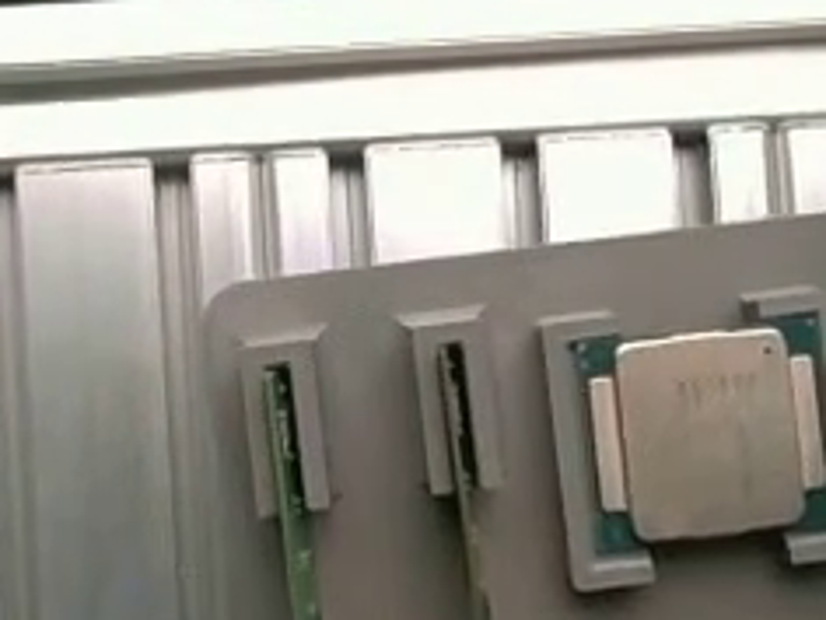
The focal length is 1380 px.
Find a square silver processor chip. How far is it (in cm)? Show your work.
Pixel: (705, 401)
Edges: (699, 334), (720, 536)
Size in pixels = sqrt((720 - 699)^2 + (536 - 334)^2) = 203 px
True size ≈ 4.3 cm
Distance = focal length * true size / size in pixels = 1380 * 4.3 / 203 = 29.2 cm
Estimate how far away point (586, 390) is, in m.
0.295
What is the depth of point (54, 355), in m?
0.312
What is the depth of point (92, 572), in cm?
31.0
